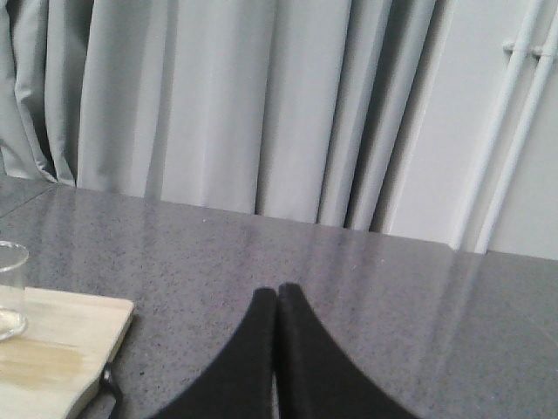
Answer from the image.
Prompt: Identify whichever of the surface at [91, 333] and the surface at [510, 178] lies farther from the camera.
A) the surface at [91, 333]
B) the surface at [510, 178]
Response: B)

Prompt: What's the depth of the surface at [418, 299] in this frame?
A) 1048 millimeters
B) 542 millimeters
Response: B)

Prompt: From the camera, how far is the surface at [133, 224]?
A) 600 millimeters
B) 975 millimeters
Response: A)

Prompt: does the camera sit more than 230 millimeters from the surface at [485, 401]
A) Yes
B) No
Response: A)

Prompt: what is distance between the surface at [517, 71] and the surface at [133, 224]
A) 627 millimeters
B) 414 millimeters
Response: A)

